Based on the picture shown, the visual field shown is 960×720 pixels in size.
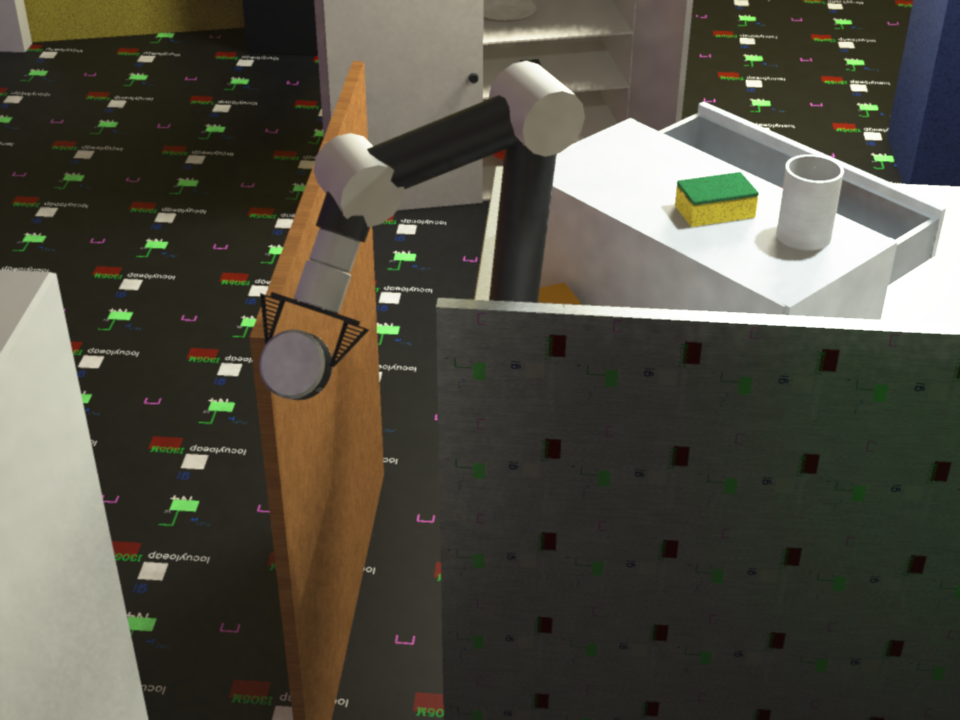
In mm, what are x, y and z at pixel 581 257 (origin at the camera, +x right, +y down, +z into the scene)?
(148, -149, 2069)

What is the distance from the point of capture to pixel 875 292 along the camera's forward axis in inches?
76.97

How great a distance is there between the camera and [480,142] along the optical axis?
1.69 m

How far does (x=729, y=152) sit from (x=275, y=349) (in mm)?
905

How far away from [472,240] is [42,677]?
259.9 centimetres

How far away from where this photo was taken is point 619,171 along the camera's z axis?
2086 mm

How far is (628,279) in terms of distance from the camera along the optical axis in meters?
2.01

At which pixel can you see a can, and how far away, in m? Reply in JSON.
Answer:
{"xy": [295, 365], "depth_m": 1.729}

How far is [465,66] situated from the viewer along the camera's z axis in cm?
367.2

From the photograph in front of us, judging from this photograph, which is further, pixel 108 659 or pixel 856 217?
pixel 856 217

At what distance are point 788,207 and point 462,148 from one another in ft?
1.56

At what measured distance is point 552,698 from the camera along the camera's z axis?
6.973 feet

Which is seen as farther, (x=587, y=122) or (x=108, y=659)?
(x=587, y=122)

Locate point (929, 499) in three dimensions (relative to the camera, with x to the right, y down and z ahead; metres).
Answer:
(0.580, 0.180, 1.834)

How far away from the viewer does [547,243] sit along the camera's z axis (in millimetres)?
2115

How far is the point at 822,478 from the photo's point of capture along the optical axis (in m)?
1.83

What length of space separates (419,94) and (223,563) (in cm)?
145.5

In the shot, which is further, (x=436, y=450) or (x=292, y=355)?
(x=436, y=450)
